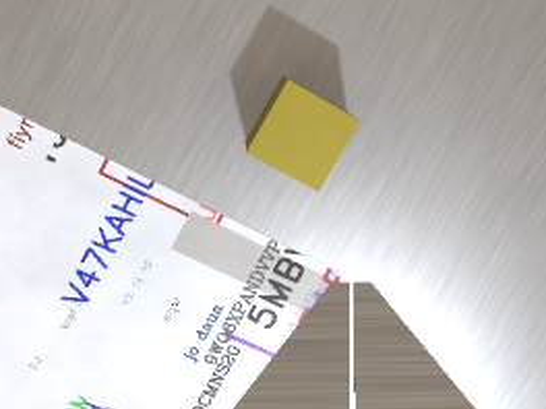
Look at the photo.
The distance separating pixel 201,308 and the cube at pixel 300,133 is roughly 0.099 m.
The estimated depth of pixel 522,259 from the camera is 0.313 m.
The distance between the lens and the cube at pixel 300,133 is 0.260 m.
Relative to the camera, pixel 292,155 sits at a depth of 0.262 m.
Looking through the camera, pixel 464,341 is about 0.322 m away.
